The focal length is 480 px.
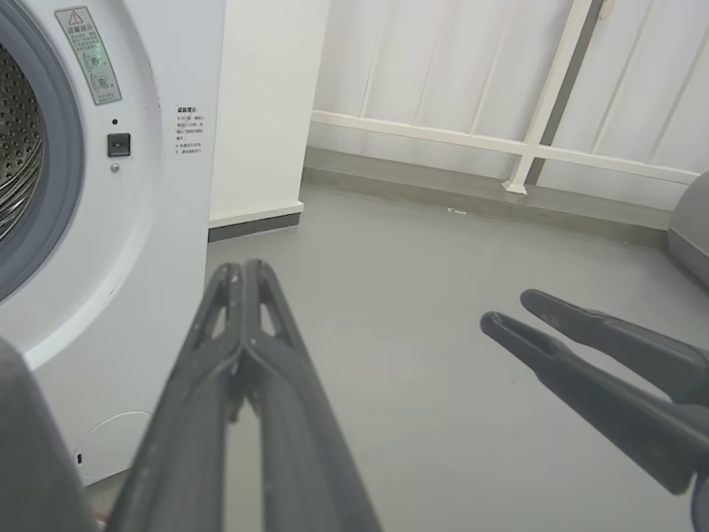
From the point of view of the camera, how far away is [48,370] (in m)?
0.455

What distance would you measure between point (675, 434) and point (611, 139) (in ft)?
5.899

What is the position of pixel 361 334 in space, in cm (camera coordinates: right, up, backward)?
(1.0, -14.6, -106.5)

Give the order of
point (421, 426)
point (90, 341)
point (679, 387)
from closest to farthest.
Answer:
point (679, 387), point (90, 341), point (421, 426)

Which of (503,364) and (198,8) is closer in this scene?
(198,8)

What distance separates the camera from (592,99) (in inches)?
67.54

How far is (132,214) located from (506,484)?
70.0 cm

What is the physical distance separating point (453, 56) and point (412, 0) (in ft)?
0.778

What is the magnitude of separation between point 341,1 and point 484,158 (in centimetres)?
77.2

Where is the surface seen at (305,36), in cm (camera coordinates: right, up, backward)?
(-12.2, 58.6, -119.7)

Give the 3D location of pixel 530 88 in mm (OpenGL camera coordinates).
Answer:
(587, 607, -1746)

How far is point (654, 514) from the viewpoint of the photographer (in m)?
0.831

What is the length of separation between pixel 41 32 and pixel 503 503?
2.769 ft

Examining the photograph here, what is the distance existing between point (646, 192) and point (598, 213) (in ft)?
0.657

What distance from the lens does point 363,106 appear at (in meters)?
1.881

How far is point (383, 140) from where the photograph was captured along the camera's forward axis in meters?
1.932

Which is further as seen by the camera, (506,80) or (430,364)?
(506,80)

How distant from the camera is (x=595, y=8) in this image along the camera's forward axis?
156.0cm

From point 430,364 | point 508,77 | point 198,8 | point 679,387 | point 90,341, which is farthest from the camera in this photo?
point 508,77

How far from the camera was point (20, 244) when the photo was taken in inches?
15.73

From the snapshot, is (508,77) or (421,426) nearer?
(421,426)

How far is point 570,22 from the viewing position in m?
1.583

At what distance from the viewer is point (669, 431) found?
0.584 feet
